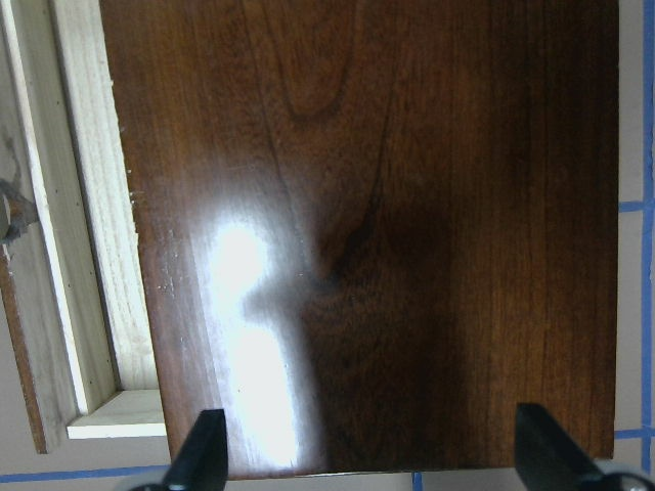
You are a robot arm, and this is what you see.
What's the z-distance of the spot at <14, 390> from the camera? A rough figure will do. About 0.51 meters.
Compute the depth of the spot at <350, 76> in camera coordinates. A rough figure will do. About 0.24 meters.
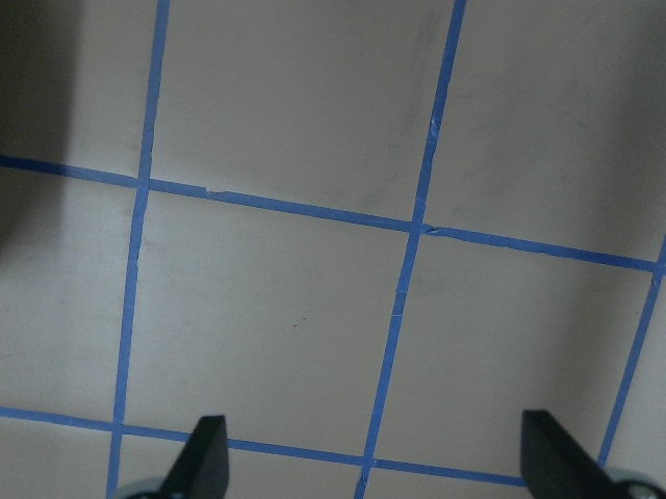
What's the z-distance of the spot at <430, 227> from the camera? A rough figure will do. About 0.45 meters.
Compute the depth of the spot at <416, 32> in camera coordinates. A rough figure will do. About 0.42 meters.
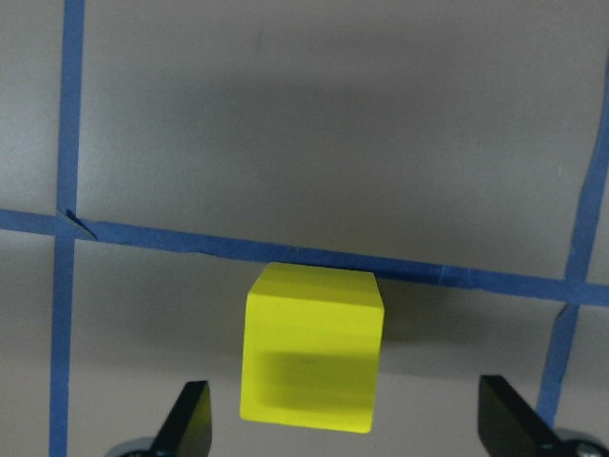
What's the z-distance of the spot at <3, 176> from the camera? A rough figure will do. About 0.21 meters.
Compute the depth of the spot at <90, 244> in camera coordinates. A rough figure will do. About 0.21 meters.
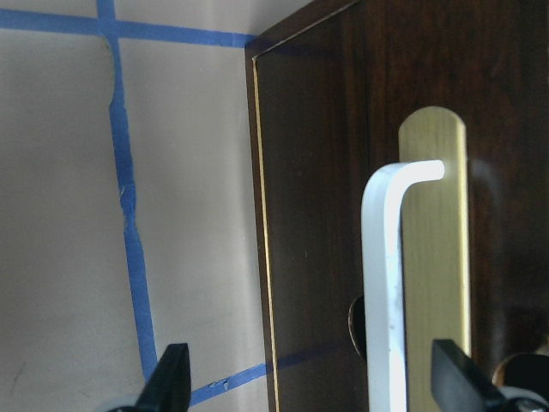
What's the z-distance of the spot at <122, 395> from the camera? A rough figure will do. About 0.25 meters.
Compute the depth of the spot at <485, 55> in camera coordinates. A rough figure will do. About 0.15 meters.
